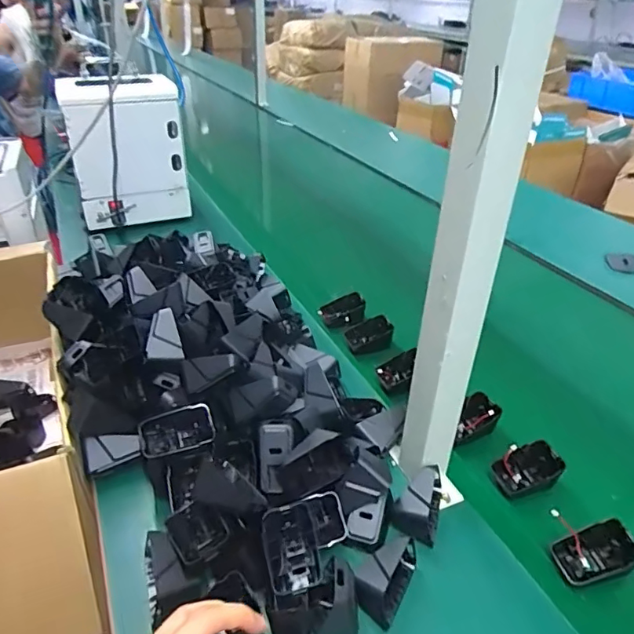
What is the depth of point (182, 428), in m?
0.531
